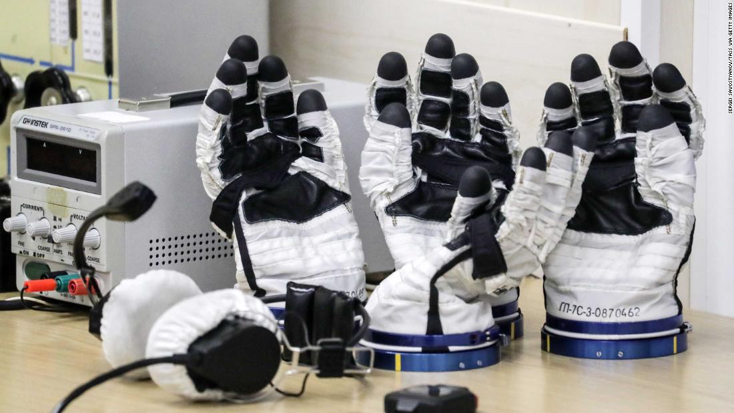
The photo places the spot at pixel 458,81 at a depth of 1.59 metres.
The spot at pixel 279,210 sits 1.62 metres from the camera.
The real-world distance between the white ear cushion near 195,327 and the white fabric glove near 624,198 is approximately 0.40 metres.
